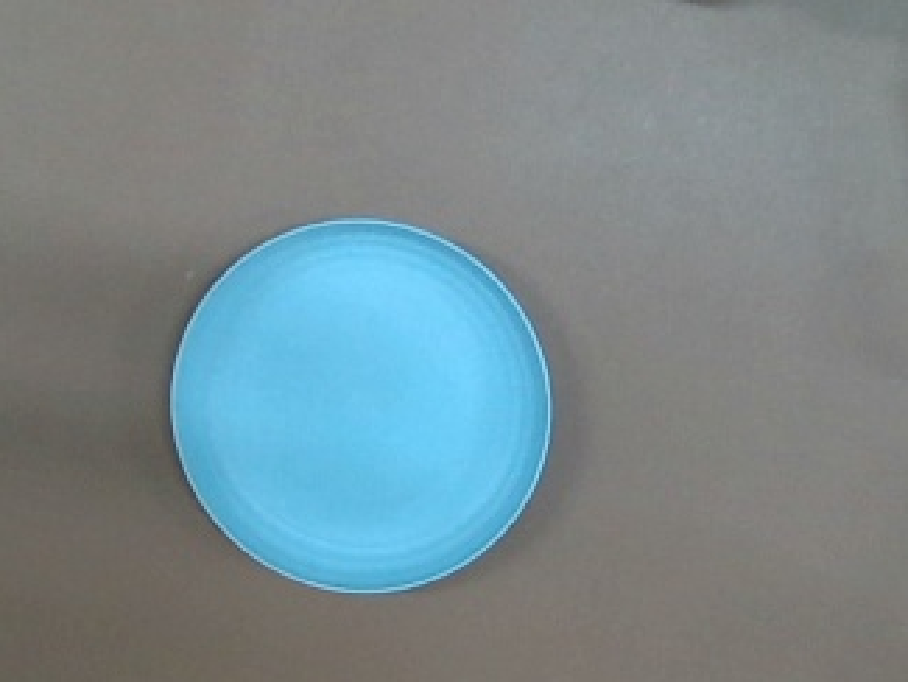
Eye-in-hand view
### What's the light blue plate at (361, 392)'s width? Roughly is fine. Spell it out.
twenty centimetres

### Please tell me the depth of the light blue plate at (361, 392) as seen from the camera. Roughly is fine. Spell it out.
fifty-nine centimetres

